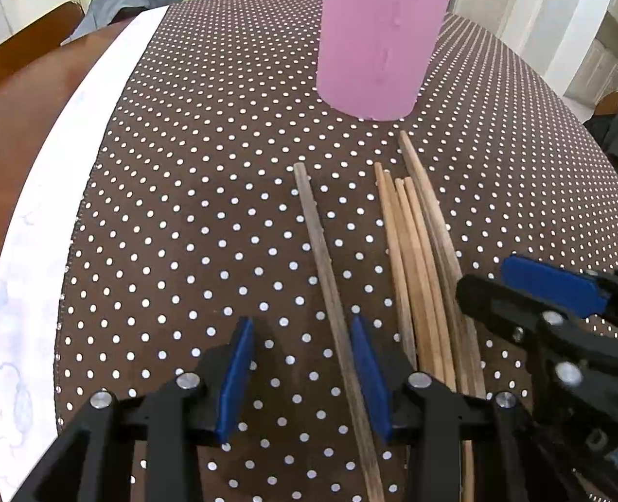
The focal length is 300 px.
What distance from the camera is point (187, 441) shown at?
55 millimetres

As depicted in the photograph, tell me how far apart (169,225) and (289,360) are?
0.301 feet

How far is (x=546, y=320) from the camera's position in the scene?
0.217ft

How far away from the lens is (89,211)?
145 millimetres

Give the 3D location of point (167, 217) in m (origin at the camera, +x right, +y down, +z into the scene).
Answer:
(-0.075, -0.018, 0.146)

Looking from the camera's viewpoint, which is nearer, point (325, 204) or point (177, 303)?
point (177, 303)

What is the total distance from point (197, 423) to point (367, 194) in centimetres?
13.9

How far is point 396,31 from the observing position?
0.421 ft

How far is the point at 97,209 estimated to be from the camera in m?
0.146

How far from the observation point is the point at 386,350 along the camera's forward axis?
9.1 cm

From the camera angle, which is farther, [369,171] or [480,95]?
[480,95]

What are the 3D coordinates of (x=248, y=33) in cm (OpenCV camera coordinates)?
(-6.4, -23.6, 25.7)

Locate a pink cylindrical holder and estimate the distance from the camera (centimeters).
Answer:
[377, 44], 14.0 centimeters

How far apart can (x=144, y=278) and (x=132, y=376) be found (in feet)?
0.159

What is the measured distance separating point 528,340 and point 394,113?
0.557 ft

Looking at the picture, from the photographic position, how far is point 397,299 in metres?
0.134

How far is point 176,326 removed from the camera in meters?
0.122
